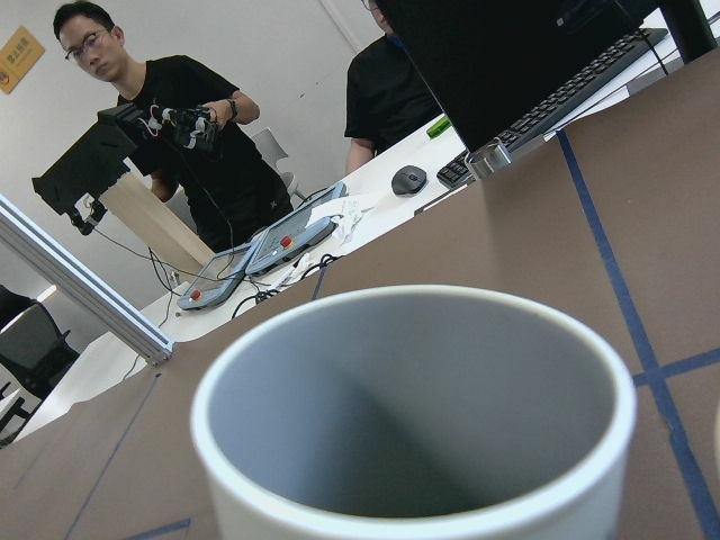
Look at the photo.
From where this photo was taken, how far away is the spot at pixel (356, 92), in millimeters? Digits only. 1711
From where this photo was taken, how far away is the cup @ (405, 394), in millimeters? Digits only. 142
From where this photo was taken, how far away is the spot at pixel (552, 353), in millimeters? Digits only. 119
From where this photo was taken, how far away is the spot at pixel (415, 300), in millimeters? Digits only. 132
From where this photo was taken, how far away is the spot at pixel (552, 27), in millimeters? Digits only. 664
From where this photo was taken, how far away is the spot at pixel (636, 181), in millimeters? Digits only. 503
